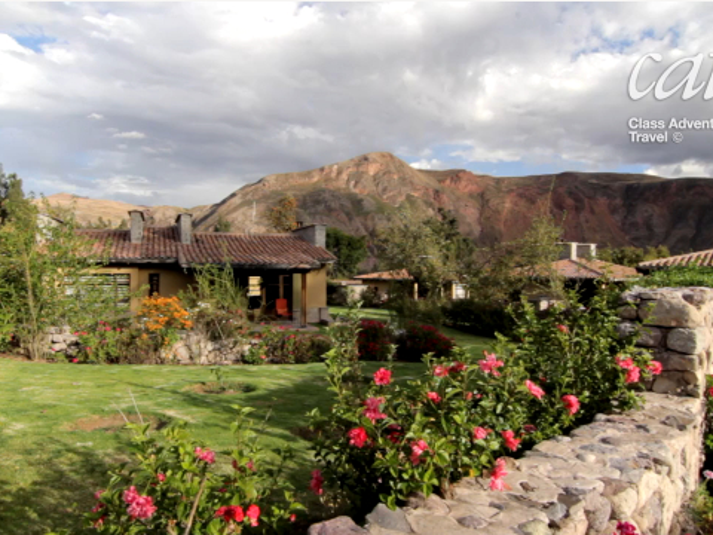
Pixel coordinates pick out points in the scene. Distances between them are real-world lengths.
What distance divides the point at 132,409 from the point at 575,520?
449 cm

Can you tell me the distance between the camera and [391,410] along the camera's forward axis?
2779 mm

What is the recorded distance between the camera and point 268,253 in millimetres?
21151

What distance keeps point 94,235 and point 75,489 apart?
18.9 meters

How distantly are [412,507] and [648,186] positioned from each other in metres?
91.4

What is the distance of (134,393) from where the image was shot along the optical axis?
6.41 meters

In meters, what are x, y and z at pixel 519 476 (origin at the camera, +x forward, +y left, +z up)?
(2.93, -0.85, -1.10)

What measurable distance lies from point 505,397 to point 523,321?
58.2 inches

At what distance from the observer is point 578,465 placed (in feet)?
10.3

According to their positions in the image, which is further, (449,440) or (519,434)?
(519,434)

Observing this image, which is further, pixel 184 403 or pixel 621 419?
pixel 184 403

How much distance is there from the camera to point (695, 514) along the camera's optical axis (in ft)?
13.4

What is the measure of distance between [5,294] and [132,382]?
3960 mm

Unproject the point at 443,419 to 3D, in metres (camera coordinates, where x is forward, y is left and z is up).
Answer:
(2.64, -0.41, -0.73)

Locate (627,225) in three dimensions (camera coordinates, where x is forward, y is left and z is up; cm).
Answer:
(7956, -3781, 594)

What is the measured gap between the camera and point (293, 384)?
303 inches

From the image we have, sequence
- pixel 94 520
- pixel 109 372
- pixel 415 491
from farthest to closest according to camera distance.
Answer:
pixel 109 372, pixel 415 491, pixel 94 520

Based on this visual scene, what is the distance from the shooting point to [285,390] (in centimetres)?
720

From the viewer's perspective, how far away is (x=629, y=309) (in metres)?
5.12

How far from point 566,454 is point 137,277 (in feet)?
58.6

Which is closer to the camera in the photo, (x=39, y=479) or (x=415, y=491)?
(x=415, y=491)

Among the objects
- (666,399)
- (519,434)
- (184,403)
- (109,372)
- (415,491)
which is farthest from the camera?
(109,372)

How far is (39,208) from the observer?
10.7 m
